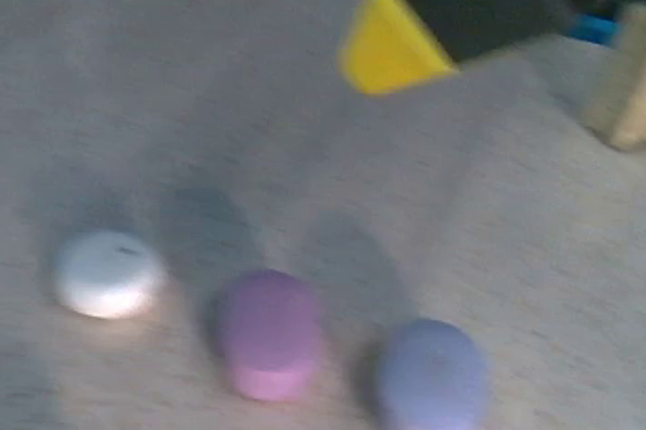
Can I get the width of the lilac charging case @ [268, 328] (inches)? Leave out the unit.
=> 1.7
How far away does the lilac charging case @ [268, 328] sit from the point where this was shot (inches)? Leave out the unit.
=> 11.7
